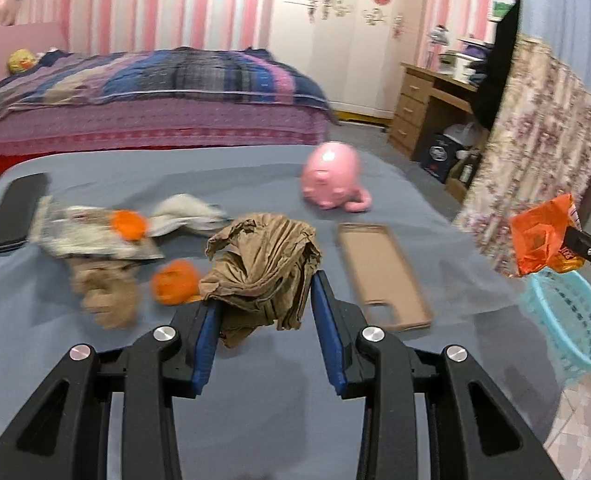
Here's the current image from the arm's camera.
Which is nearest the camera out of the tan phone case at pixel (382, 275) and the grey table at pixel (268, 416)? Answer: That's the grey table.
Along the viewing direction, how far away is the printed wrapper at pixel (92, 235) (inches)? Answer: The depth is 8.7 inches.
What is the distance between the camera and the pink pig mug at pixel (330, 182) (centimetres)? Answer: About 35.5 centimetres.
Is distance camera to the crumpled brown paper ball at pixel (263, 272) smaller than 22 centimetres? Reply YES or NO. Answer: YES
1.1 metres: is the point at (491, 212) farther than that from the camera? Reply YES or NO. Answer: NO
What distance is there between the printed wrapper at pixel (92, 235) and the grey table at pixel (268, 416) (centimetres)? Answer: About 21.9 centimetres.
